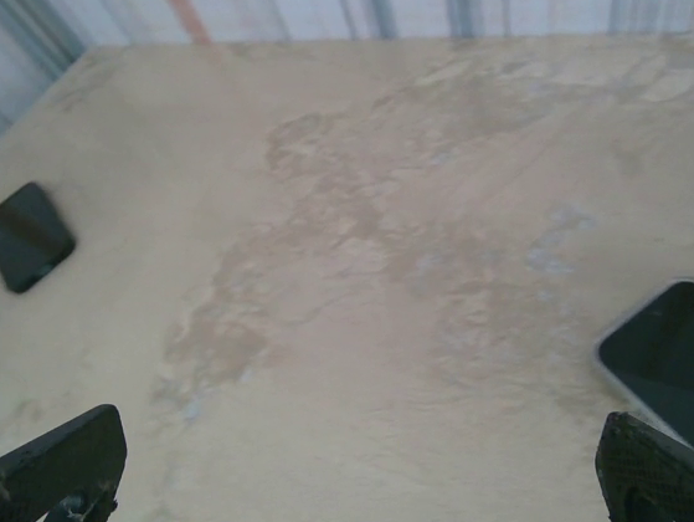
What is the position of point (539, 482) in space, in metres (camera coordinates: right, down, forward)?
(0.096, 0.110, 0.238)

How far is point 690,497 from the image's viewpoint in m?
0.068

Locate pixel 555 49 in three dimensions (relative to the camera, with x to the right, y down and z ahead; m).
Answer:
(0.177, -0.180, 0.412)

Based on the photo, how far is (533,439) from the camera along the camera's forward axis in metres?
0.251

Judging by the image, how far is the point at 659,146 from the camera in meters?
0.325

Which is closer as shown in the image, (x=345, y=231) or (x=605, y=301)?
(x=605, y=301)

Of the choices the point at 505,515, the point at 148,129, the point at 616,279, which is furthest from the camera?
the point at 148,129

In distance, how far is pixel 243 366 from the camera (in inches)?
13.20

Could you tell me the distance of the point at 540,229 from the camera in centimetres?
31.9

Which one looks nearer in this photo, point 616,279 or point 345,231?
point 616,279

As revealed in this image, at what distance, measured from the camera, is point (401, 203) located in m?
0.372

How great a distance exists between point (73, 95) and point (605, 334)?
2.340 ft

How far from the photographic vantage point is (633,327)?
0.828 ft

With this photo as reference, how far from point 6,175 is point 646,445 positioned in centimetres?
72.0

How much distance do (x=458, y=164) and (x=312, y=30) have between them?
274 millimetres

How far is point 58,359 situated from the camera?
15.66 inches

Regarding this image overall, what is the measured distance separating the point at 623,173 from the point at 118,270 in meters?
0.410

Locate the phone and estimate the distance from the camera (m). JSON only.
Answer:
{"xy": [689, 359], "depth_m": 0.236}
